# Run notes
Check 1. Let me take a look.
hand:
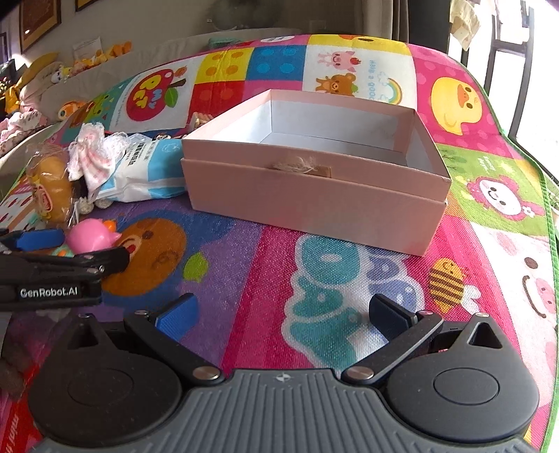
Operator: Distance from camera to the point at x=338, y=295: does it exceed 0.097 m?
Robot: Yep.
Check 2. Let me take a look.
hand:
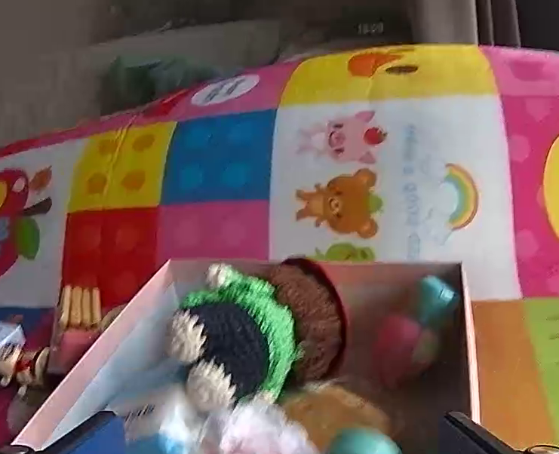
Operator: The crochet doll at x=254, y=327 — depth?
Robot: 0.26 m.
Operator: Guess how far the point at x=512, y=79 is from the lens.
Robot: 0.47 m.
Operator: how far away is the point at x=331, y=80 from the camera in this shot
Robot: 0.52 m.
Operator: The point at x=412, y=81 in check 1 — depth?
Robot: 0.35 m.
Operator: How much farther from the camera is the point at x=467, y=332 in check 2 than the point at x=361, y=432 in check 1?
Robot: 0.22 m.
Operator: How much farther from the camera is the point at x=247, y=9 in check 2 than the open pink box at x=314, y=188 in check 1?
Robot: 1.01 m.
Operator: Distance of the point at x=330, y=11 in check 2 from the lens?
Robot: 1.21 m.
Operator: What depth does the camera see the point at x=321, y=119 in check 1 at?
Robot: 0.31 m.
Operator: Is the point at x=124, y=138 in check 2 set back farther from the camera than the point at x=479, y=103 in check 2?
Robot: Yep.
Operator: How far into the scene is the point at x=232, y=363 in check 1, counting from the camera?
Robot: 0.13 m.
